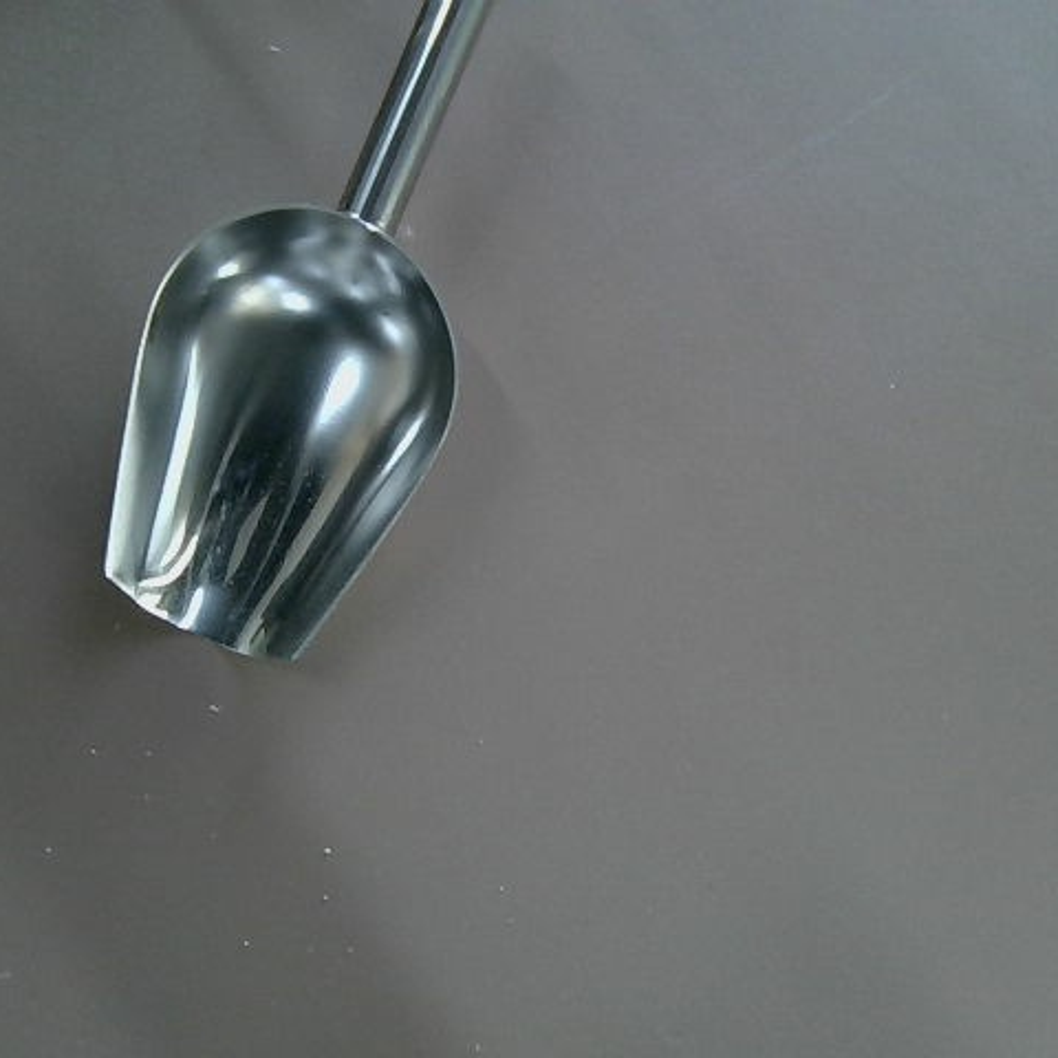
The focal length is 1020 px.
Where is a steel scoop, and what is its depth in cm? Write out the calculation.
Location: (281, 452)
Endpoints: (156, 293), (450, 340)
Size in pixels = √((450 - 156)² + (340 - 293)²) = 298 px
Physical size ≈ 8.9 cm
Depth = focal length · physical size / size in pixels = 1020 · 8.9 / 298 = 30.5 cm
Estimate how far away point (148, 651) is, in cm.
34.8
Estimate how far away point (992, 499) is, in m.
0.348
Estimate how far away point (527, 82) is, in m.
0.343
